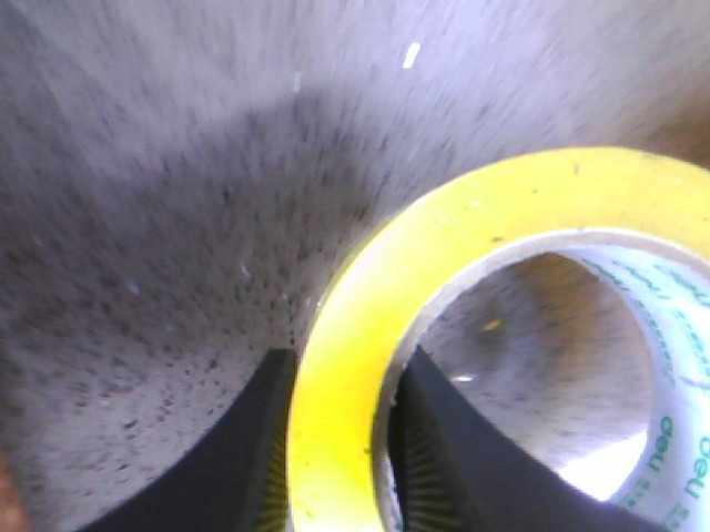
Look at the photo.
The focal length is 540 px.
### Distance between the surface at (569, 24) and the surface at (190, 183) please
13.6 centimeters.

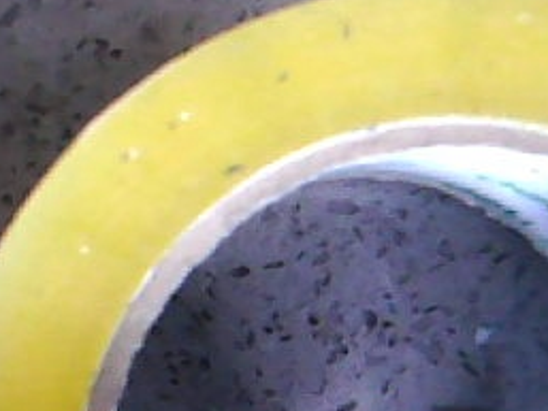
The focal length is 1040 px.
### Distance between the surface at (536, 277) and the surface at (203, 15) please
6.4 centimeters.

